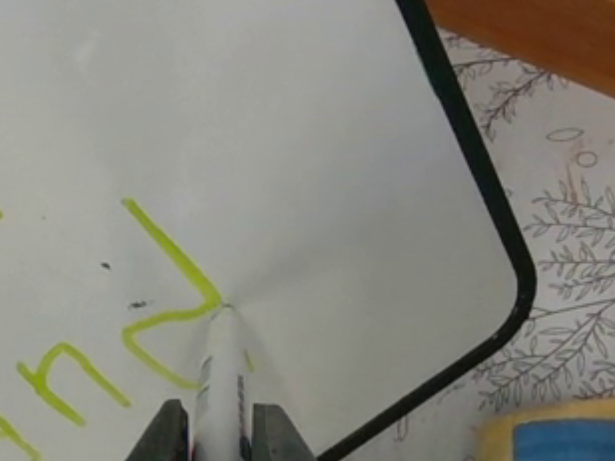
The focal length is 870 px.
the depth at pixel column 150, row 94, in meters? 0.184
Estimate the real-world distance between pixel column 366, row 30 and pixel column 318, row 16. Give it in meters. 0.012
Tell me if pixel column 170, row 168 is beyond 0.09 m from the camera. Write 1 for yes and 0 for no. 1
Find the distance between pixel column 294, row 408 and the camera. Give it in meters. 0.232
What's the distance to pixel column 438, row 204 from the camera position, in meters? 0.221
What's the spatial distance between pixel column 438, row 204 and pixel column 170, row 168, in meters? 0.069
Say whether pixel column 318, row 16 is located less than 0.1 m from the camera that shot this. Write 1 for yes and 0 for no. 0
